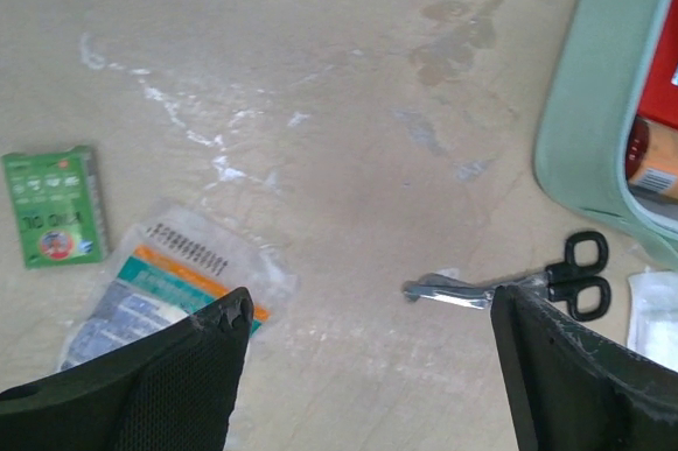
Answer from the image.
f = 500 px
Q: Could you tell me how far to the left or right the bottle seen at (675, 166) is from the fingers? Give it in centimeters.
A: Close to 16.2 centimetres to the right.
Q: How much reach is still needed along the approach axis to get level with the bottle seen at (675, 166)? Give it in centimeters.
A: Something like 13.3 centimetres.
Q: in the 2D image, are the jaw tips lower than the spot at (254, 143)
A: Yes.
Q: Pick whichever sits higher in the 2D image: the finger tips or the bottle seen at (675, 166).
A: The bottle seen at (675, 166) is higher in the 2D image.
